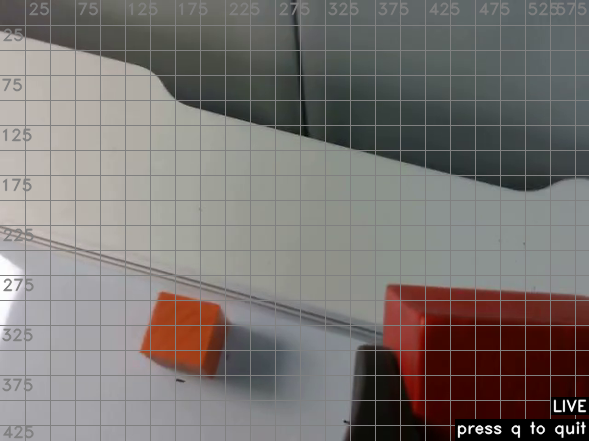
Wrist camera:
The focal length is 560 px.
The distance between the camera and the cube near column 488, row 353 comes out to nine centimetres.
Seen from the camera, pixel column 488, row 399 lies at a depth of nine centimetres.
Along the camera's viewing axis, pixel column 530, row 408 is nine centimetres out.
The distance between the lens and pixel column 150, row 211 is fifty-two centimetres.
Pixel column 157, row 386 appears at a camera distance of forty-six centimetres.
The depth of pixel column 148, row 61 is sixty-four centimetres.
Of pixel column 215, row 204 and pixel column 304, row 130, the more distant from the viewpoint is pixel column 304, row 130.
